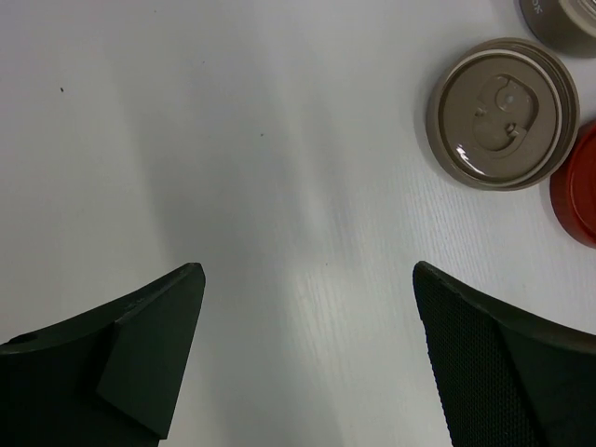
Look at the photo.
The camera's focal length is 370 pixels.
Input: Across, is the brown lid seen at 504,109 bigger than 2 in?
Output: Yes.
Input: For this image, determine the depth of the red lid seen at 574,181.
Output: About 11.4 in.
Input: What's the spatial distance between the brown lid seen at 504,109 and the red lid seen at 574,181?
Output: About 3.2 in.
